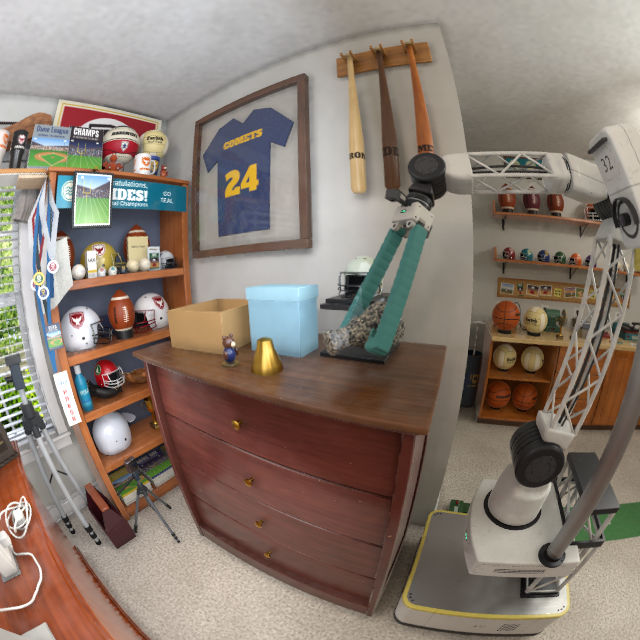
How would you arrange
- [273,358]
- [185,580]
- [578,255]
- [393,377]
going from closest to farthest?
1. [393,377]
2. [273,358]
3. [185,580]
4. [578,255]

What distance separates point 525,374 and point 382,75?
2288mm

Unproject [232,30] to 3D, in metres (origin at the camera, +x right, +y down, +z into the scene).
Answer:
(-0.386, -1.276, 0.756)

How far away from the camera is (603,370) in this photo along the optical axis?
0.44 m

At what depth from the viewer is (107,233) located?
4.219ft

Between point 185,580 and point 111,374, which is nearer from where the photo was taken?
point 185,580

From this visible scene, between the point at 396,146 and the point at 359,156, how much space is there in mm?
142

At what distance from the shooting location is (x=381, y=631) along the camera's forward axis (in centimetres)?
62.4

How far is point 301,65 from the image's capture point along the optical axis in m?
1.00

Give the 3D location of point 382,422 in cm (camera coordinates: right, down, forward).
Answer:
(11.4, 18.7, 49.1)

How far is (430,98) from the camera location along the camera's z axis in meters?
0.81

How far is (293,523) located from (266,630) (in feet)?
1.95

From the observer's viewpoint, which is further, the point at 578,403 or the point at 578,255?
the point at 578,255

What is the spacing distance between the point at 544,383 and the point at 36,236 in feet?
10.99

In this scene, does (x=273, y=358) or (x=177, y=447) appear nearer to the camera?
(x=273, y=358)

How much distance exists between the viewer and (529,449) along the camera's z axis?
0.54 meters

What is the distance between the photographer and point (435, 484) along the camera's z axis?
1.11 meters

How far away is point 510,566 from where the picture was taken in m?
0.43

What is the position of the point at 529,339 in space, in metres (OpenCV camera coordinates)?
(1.555, 0.145, 1.731)

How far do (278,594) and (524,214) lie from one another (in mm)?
2972

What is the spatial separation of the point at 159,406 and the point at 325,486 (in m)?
0.72

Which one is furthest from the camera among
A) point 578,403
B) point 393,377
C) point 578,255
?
point 578,255

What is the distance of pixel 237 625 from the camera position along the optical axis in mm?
646
